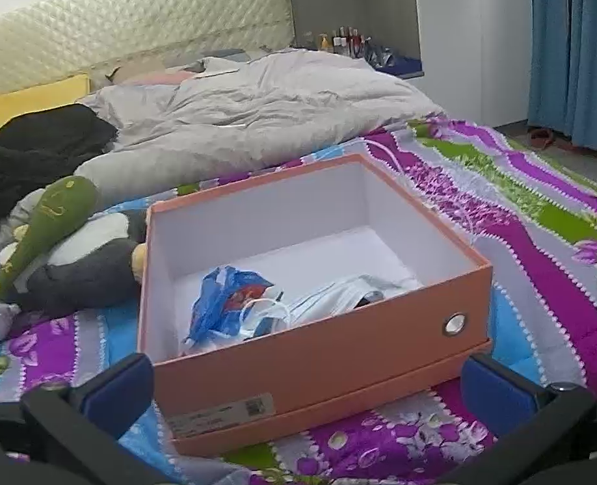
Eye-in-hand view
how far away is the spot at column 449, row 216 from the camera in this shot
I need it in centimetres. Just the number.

71.5

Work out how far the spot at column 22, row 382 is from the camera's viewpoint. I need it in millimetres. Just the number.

526

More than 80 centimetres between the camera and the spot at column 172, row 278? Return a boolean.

False

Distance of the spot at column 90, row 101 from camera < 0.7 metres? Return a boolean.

False

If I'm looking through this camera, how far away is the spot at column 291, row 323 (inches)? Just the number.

17.4

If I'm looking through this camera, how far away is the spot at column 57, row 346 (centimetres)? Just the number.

58.4

